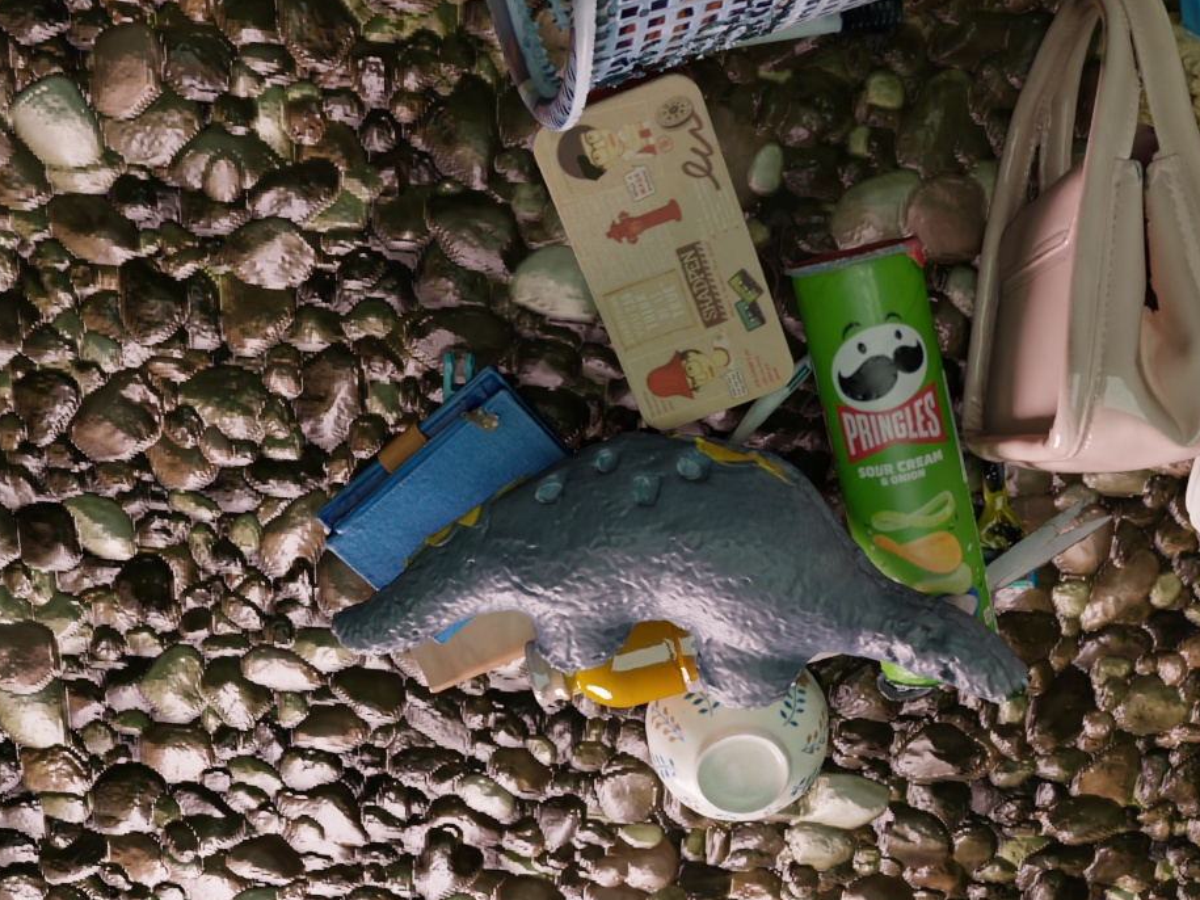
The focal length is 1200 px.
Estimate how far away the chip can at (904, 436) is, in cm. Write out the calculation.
Edges: (912, 240), (992, 629)
Physical size across the line of sight ≈ 21.3 cm
Apparent size = sqrt((992 - 912)^2 + (629 - 240)^2) = 397 px
Distance = focal length * physical size / apparent size = 1200 * 21.3 / 397 = 64.4 cm
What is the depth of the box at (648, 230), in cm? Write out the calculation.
Edges: (606, 98), (727, 409)
Physical size across the line of sight ≈ 17.3 cm
Apparent size = sqrt((727 - 606)^2 + (409 - 98)^2) = 334 px
Distance = focal length * physical size / apparent size = 1200 * 17.3 / 334 = 62.2 cm
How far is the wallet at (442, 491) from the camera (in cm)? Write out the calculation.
Edges: (342, 561), (532, 408)
Physical size across the line of sight ≈ 13.5 cm
Apparent size = sqrt((532 - 342)^2 + (561 - 408)^2) = 244 px
Distance = focal length * physical size / apparent size = 1200 * 13.5 / 244 = 66.4 cm
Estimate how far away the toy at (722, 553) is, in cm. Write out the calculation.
Edges: (369, 596), (1022, 693)
Physical size across the line of sight ≈ 33.8 cm
Apparent size = sqrt((1022 - 369)^2 + (693 - 596)^2) = 660 px
Distance = focal length * physical size / apparent size = 1200 * 33.8 / 660 = 61.5 cm
